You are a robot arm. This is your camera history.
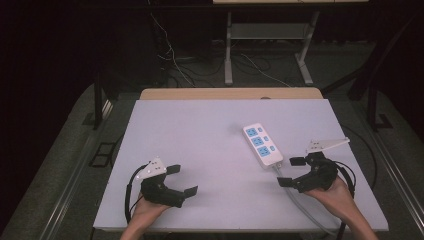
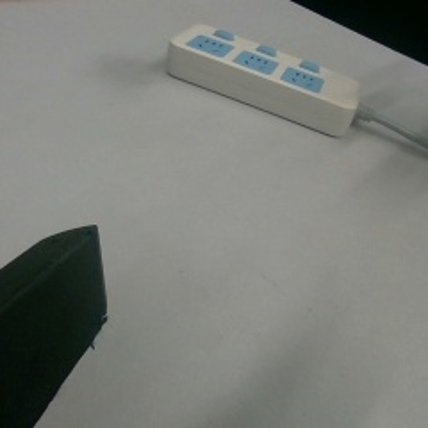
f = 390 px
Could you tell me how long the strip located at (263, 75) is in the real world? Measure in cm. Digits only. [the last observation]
16.3

